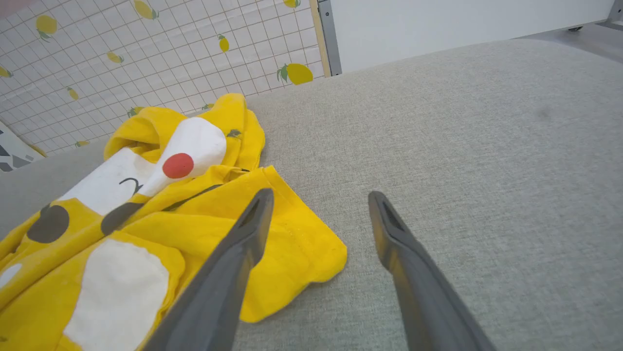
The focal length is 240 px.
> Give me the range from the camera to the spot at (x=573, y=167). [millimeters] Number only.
144
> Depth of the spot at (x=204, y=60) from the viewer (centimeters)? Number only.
76.3
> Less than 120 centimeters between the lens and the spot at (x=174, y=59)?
yes
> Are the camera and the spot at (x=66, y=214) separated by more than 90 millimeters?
yes
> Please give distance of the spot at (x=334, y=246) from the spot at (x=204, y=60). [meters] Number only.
0.833
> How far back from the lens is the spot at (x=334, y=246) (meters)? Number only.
0.130
